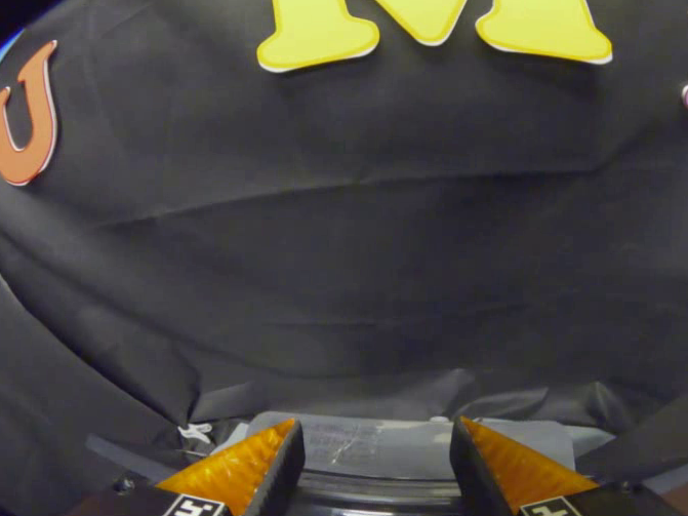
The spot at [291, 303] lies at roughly 58 cm from the camera.
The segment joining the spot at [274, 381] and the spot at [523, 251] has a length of 77 cm.
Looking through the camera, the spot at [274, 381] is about 88 cm away.
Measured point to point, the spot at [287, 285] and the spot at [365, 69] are 39 cm apart.
